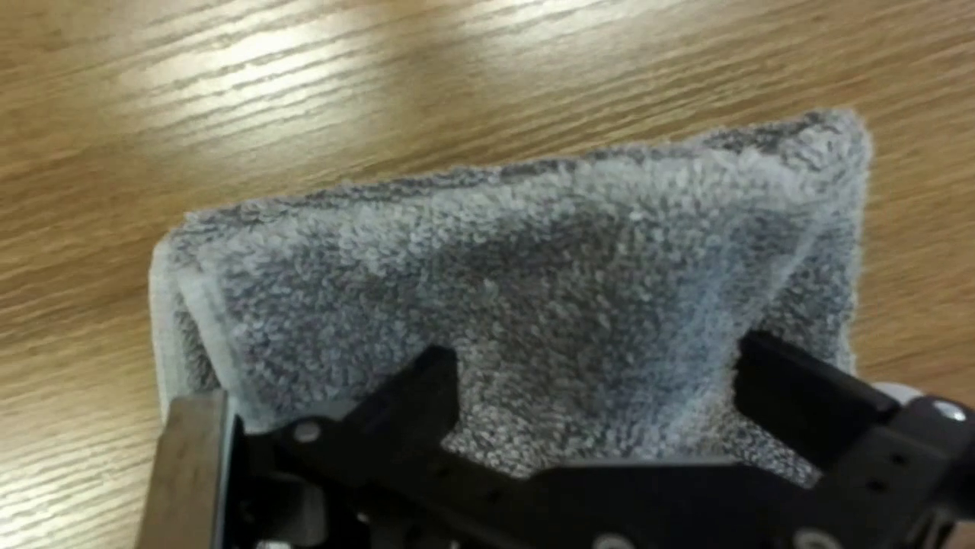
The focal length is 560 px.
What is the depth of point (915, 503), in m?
0.08
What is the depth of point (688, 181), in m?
0.15
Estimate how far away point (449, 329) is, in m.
0.16
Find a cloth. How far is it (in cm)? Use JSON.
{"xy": [532, 267], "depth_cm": 15.6}
